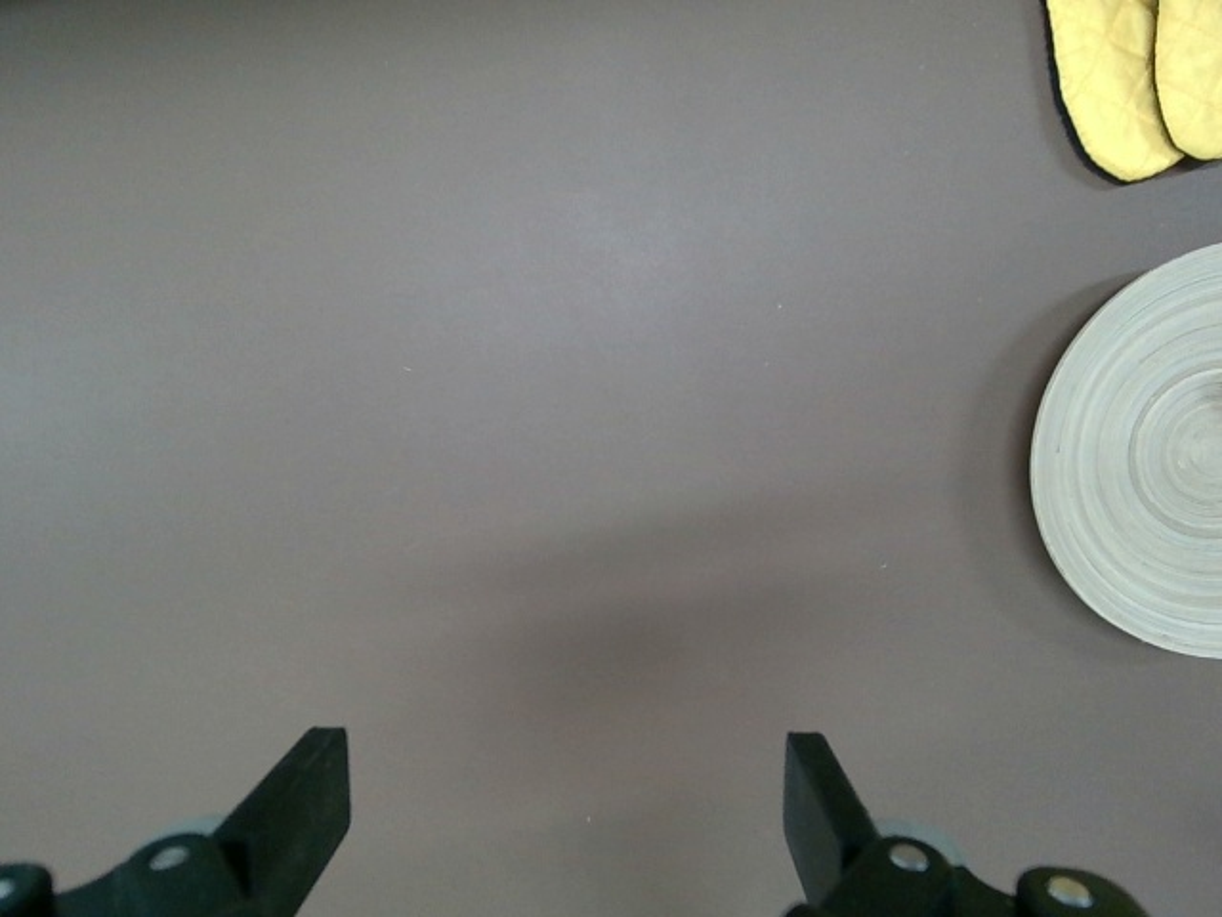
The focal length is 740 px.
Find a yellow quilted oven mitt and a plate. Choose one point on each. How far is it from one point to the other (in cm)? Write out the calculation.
Yellow quilted oven mitt: at (1100, 37), depth ≈ 49.7 cm
Plate: at (1127, 447), depth ≈ 52.9 cm
Offset across the image ≈ 28.0 cm
Depth offset = 52.9 − 49.7 = 3.2 cm
Distance = √(offset across the image² + depth offset²) = √(28.0² + 3.2²) = 28.2 cm
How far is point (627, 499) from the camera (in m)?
0.564
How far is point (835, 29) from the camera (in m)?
0.516
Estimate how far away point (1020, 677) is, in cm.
57.4
